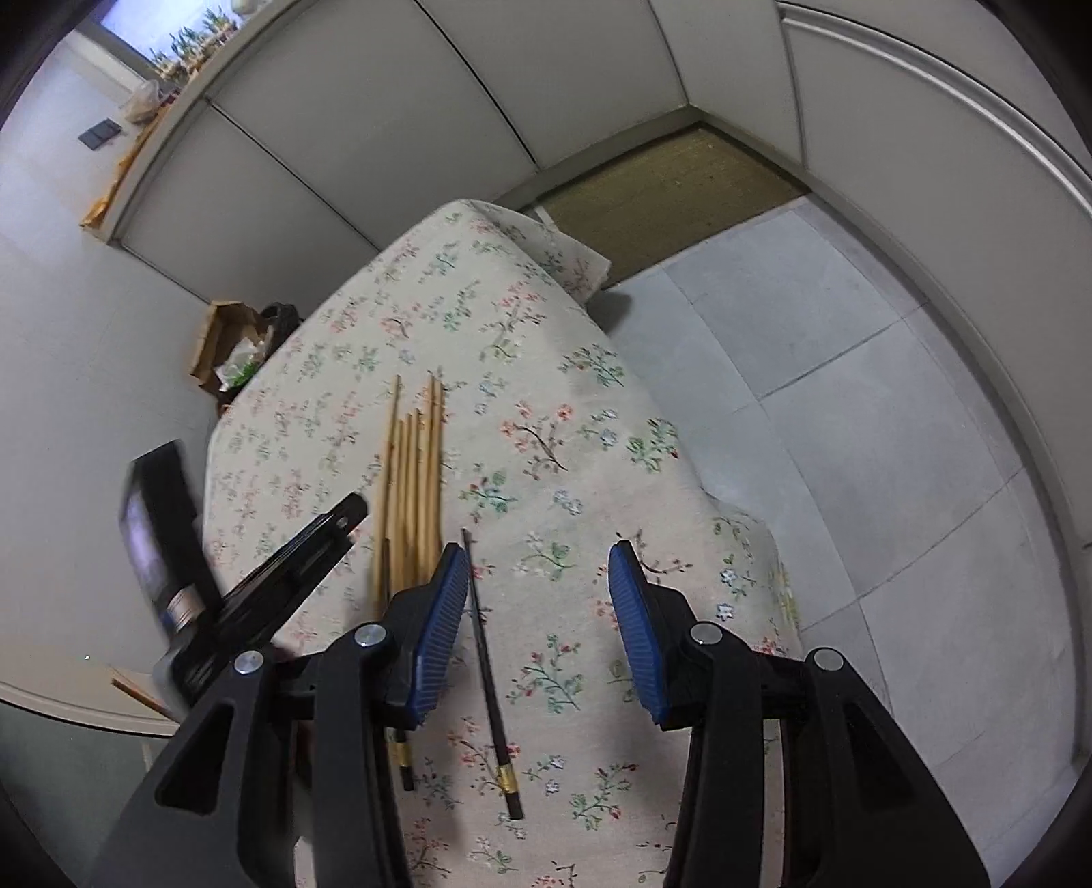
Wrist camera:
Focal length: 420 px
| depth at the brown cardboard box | 70.5 centimeters |
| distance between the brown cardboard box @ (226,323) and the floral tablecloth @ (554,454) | 86.7 centimeters |
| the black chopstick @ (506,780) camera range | 20.0 centimeters |
